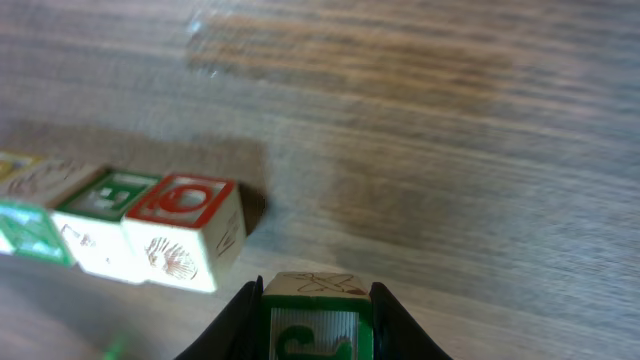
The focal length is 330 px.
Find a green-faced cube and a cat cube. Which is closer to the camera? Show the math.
Green-faced cube: at (316, 319), depth ≈ 7.7 cm
Cat cube: at (38, 183), depth ≈ 12.1 cm
Comparison: 7.7 < 12.1
Closer to the camera: green-faced cube
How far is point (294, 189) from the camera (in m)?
0.119
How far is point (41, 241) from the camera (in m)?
0.121
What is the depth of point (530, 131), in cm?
9.0
